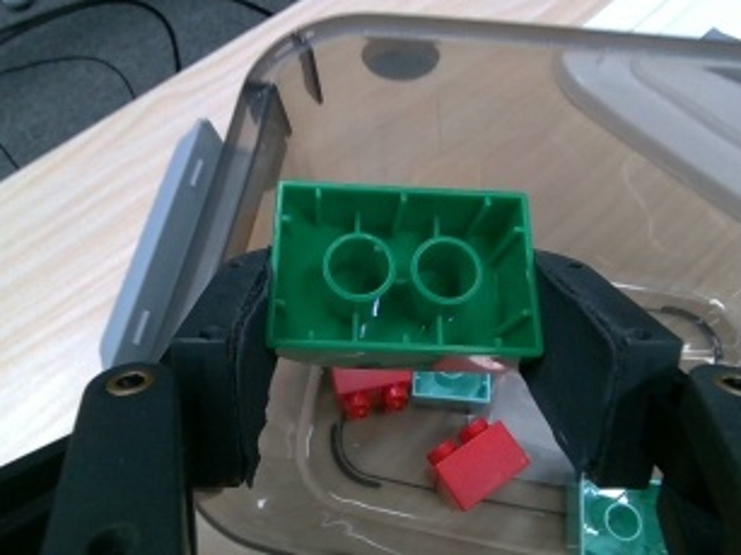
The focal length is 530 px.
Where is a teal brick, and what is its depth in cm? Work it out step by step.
Position in the image: (454, 389)
Edge pixels: (411, 390), (491, 390)
Span in the image = 491 - 411 = 80 px
Actual span ≈ 3.3 cm
Depth = focal length · actual span / span in the image = 530 · 3.3 / 80 = 21.9 cm
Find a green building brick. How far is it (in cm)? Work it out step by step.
Position in the image: (404, 271)
Edge pixels: (270, 271), (533, 283)
Span in the image = √((533 - 270)² + (283 - 271)²) = 263 px
Actual span ≈ 4.8 cm
Depth = focal length · actual span / span in the image = 530 · 4.8 / 263 = 9.7 cm
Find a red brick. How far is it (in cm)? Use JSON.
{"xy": [479, 459], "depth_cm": 20.1}
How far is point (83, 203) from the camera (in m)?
0.298
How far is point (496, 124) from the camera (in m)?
0.190
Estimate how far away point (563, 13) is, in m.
0.342
